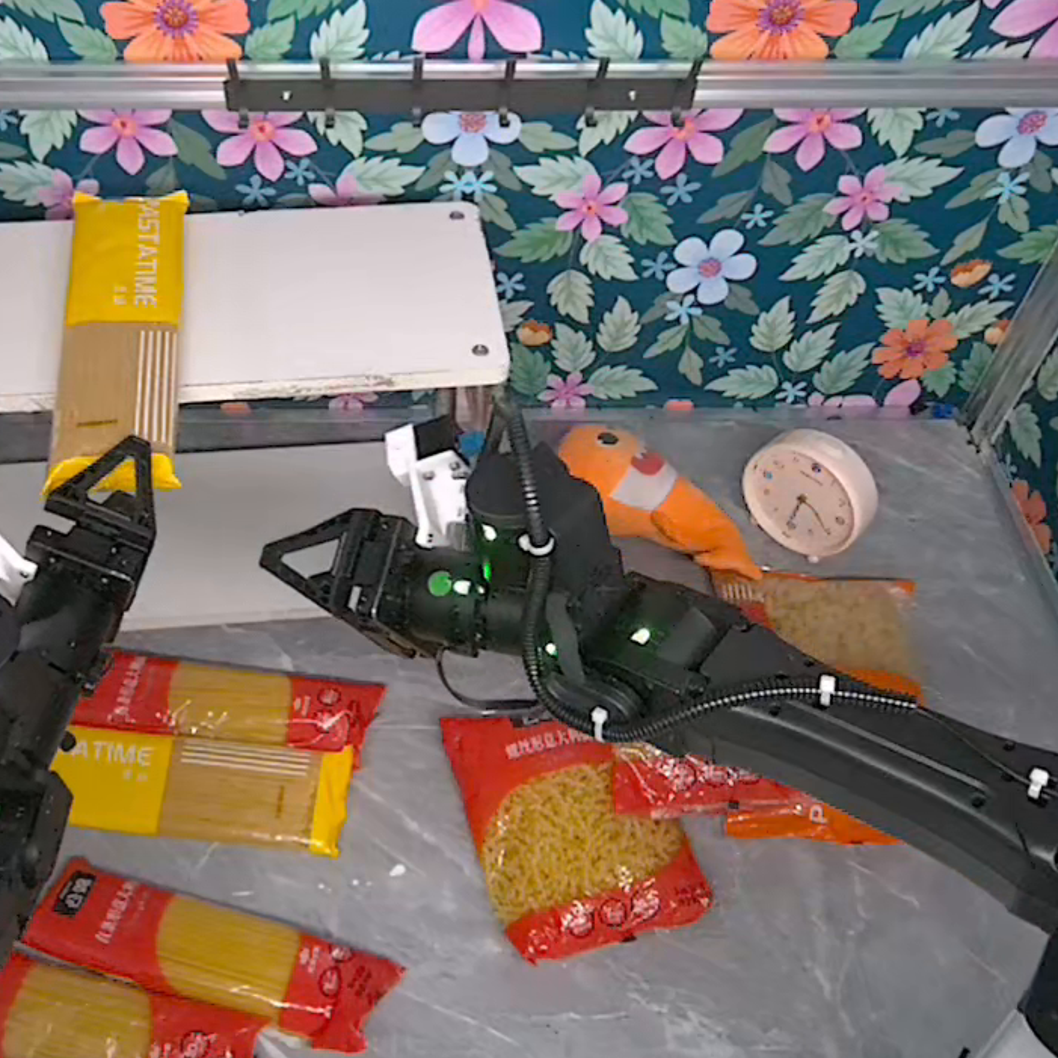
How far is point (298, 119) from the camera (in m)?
0.995
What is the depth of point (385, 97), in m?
0.941
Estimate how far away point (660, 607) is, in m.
0.592
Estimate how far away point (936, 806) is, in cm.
48.5
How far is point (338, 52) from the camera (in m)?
0.942
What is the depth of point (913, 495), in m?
1.161
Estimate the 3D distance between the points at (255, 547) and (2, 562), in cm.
15.2
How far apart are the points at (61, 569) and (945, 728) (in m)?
0.479
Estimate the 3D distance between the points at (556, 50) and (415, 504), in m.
0.486
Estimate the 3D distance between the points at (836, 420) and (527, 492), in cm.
83.5
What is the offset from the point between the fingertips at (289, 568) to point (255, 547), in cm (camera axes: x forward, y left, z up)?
-2.8, 1.8, 1.5
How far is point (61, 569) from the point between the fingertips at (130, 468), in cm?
10.3
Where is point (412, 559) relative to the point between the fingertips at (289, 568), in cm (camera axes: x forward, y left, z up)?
-6.4, -8.1, 0.8
